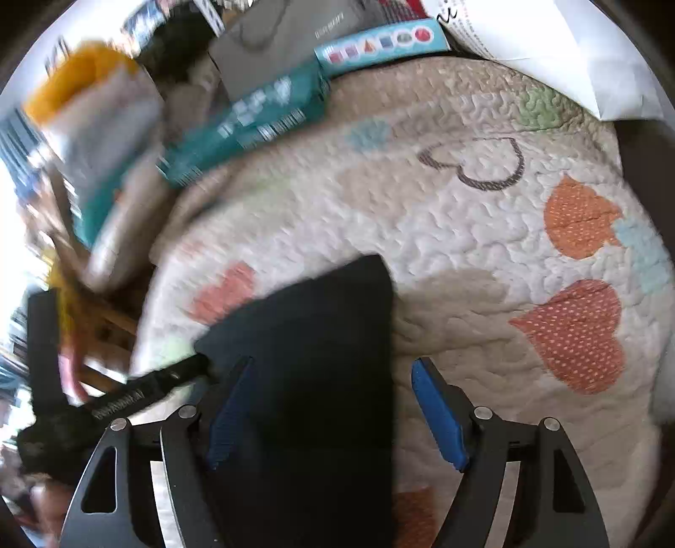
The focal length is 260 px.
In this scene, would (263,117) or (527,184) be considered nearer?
(527,184)

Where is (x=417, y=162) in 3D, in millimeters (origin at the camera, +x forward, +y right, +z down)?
(240, 89, -136)

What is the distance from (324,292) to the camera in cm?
16.5

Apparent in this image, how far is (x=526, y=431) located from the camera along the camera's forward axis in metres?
0.06

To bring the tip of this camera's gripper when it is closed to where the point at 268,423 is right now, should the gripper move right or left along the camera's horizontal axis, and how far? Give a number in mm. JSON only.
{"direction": "left", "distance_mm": 40}

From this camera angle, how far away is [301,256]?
0.798ft

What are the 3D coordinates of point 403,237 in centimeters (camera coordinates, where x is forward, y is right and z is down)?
(20.7, 5.8, -4.4)

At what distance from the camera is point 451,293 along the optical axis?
0.17m

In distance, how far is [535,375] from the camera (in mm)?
122

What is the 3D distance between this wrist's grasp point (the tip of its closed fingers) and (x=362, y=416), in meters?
0.04

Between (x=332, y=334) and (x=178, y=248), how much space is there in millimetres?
351

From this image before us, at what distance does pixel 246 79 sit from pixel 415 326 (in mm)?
616

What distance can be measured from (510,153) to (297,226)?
247 mm

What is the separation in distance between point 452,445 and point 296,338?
0.359ft

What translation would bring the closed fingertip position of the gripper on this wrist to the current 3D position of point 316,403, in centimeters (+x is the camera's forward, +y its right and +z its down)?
(0.9, -1.1, 2.8)

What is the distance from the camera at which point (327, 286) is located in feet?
0.55

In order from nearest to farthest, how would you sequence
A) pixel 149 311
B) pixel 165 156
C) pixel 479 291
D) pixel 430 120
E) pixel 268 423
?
pixel 268 423 → pixel 479 291 → pixel 430 120 → pixel 149 311 → pixel 165 156

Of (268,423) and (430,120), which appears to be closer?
(268,423)

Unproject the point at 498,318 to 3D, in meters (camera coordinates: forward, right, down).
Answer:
(0.148, 0.110, 0.018)

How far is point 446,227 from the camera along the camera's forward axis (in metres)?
0.19

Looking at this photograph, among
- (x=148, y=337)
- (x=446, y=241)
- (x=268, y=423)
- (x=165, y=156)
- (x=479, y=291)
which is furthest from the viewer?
(x=165, y=156)

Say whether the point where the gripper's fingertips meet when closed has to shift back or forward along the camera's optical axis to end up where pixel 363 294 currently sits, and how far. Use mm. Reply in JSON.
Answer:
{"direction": "forward", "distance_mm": 36}

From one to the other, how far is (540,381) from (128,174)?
79.6 centimetres

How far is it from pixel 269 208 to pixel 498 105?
0.34m

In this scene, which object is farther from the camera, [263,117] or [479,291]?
[263,117]

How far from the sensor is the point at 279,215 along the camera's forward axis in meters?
0.29

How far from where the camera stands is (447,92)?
240 millimetres
